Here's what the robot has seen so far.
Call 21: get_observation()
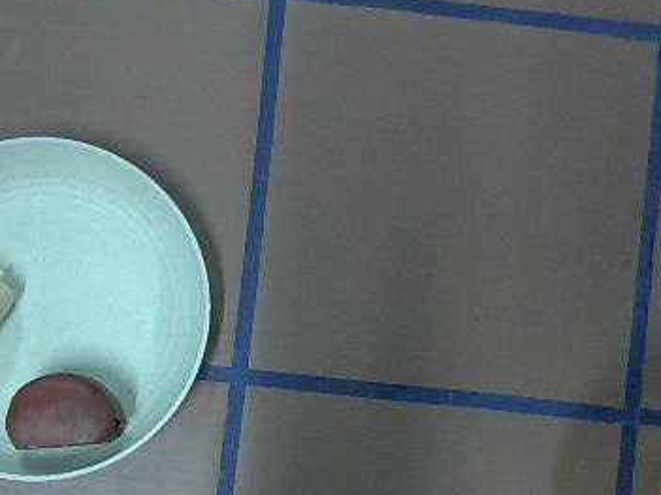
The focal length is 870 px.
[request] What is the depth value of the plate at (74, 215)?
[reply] 20.7 in
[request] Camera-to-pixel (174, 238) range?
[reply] 20.4 in
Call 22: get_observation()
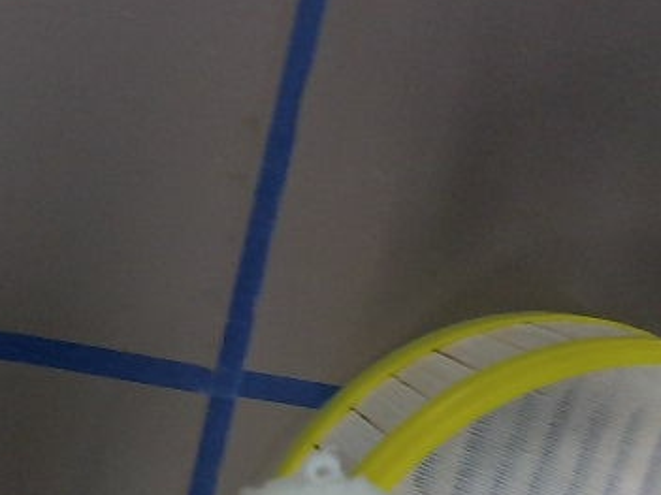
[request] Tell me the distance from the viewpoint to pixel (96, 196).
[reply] 11.6 in
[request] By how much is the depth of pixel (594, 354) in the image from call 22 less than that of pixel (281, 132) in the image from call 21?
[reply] 10.7 in
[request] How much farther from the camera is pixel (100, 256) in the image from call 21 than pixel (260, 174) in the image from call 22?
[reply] 8.5 in
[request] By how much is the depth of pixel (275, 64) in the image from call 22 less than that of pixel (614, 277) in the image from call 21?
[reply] 9.9 in
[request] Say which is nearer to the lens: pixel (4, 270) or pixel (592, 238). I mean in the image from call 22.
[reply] pixel (4, 270)
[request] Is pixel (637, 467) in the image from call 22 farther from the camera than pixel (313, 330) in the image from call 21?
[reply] no
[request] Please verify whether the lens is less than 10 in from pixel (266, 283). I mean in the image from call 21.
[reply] no
